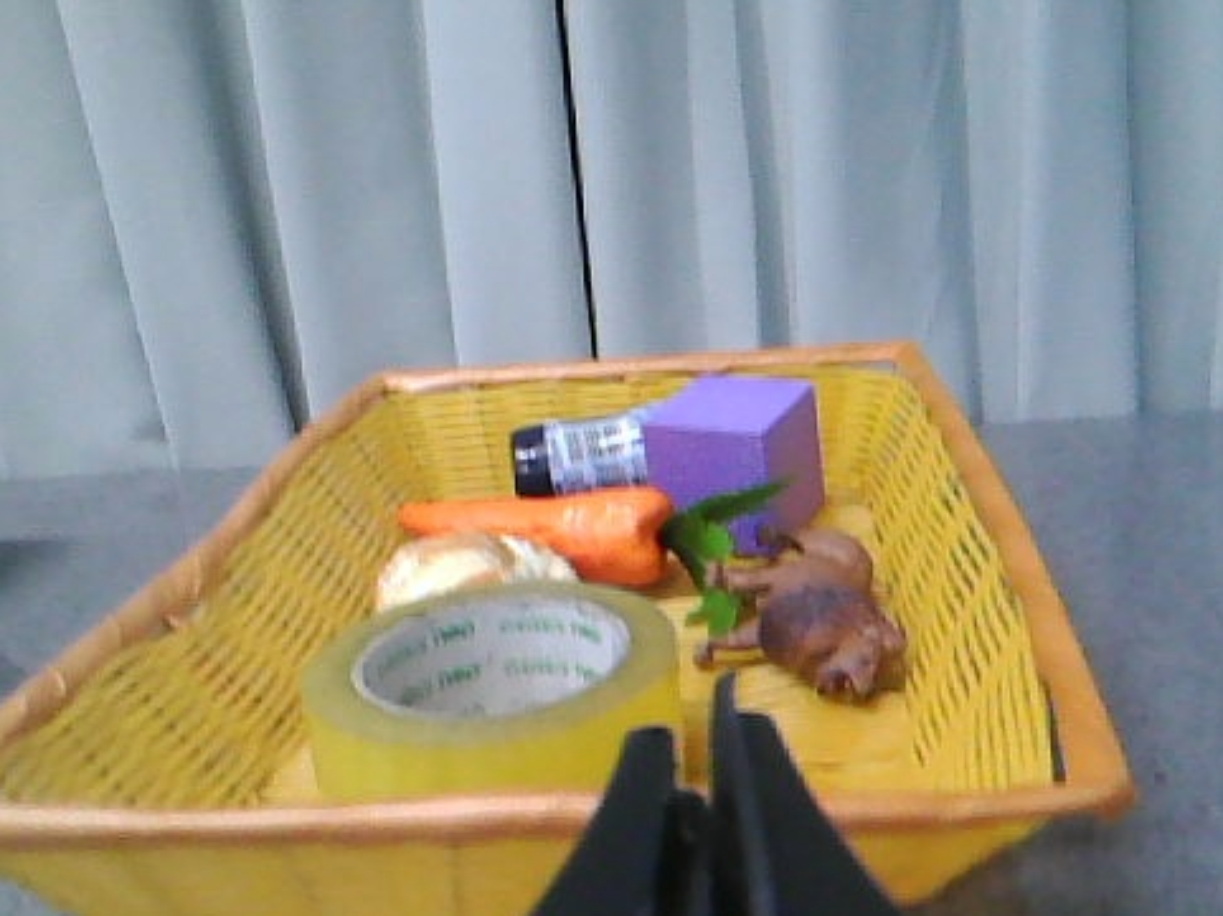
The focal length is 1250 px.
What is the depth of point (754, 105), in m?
0.75
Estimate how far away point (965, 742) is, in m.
0.35
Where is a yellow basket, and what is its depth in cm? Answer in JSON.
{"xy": [138, 785], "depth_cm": 35.8}
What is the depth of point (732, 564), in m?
0.54
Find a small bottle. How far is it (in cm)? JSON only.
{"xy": [562, 455], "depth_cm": 59.6}
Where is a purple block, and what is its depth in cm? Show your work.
Location: (724, 435)
Endpoints: (648, 464), (820, 464)
Size in pixels = 820 - 648 = 172 px
Physical size: about 8.1 cm
Depth = focal length * physical size / size in pixels = 1250 * 8.1 / 172 = 58.9 cm
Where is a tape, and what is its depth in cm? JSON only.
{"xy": [503, 683], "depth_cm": 42.0}
